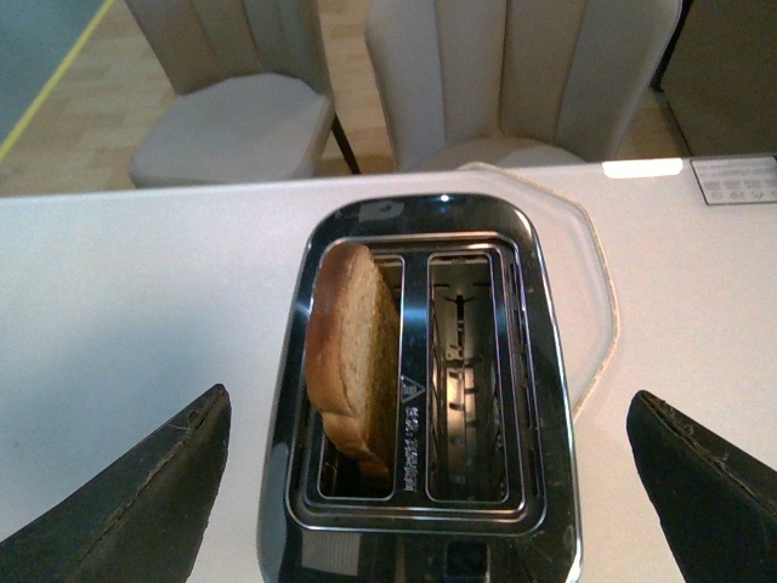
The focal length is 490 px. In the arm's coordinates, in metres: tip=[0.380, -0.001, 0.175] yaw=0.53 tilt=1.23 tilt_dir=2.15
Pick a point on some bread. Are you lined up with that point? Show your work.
Bread: pixel (353, 352)
Spot straight below the gripper: (447, 560)
Error right in the image: about -0.041 m
Error up in the image: about 0.090 m
Image right, in the arm's axes = (cos(yaw), sin(yaw)) = (cos(0.53), sin(0.53)) = (0.863, 0.506)
Image up, in the arm's axes = (-sin(yaw), cos(yaw)) = (-0.506, 0.863)
Move = error right * image right + error up * image up = -0.041 * (0.863, 0.506) + 0.090 * (-0.506, 0.863) = (-0.081, 0.057) m
Goal = tip + move = (0.380, -0.001) + (-0.081, 0.057) = (0.299, 0.056) m
Distance to move = sqrt((-0.081)^2 + 0.057^2) = 0.099 m
Lined up (within 0.02 m)? 0.099 >= 0.02, so no
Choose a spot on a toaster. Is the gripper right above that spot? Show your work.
Toaster: pixel (419, 389)
Spot straight below the gripper: (447, 560)
Error right in the image: about -0.009 m
Error up in the image: about 0.079 m
Image right, in the arm's axes = (cos(yaw), sin(yaw)) = (cos(0.53), sin(0.53)) = (0.863, 0.506)
Image up, in the arm's axes = (-sin(yaw), cos(yaw)) = (-0.506, 0.863)
Move = error right * image right + error up * image up = -0.009 * (0.863, 0.506) + 0.079 * (-0.506, 0.863) = (-0.048, 0.064) m
Goal = tip + move = (0.380, -0.001) + (-0.048, 0.064) = (0.332, 0.063) m
Distance to move = sqrt((-0.048)^2 + 0.064^2) = 0.080 m
Lined up (within 0.02 m)? 0.080 >= 0.02, so no
